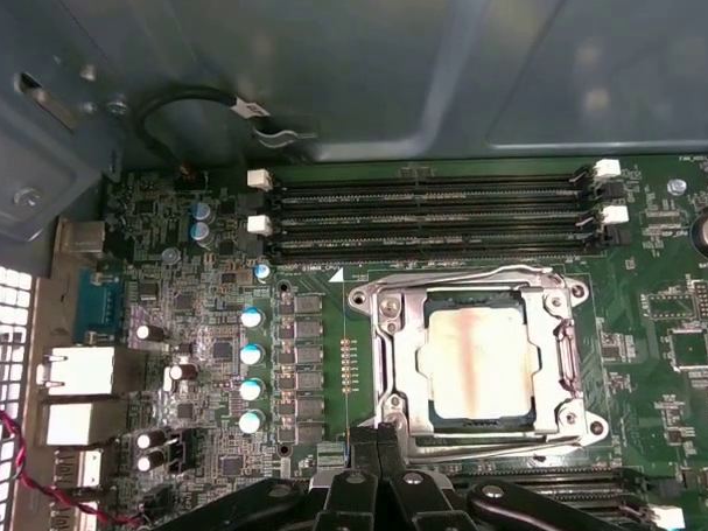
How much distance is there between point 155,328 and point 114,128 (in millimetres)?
80

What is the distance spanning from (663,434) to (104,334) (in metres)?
0.233

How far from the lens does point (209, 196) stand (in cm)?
20.7

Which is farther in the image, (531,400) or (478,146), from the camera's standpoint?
(478,146)

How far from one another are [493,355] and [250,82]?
0.451 feet

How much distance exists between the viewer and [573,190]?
0.676 feet

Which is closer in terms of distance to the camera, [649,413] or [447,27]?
[447,27]

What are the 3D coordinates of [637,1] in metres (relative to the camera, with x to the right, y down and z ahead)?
(0.076, -0.071, 0.125)

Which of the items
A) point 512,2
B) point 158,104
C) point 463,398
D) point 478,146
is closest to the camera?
point 512,2

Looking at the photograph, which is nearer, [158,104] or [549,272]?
[158,104]

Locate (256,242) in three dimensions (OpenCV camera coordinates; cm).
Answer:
(-3.9, -0.9, 18.5)

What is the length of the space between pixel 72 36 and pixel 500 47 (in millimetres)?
125

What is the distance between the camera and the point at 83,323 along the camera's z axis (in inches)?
7.21

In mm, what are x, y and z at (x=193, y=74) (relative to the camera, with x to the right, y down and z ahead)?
(-53, -63, 150)

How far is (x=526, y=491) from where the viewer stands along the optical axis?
0.347 feet

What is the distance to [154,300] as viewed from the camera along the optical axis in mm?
197

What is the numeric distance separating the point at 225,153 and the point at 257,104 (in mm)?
36

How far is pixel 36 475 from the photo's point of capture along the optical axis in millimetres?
158

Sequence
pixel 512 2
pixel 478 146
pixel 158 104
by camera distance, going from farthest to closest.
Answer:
pixel 478 146 → pixel 158 104 → pixel 512 2

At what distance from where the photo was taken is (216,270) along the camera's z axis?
20.0 centimetres

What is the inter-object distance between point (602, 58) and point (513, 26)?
37mm

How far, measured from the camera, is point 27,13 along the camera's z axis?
4.52 inches

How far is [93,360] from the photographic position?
163 millimetres
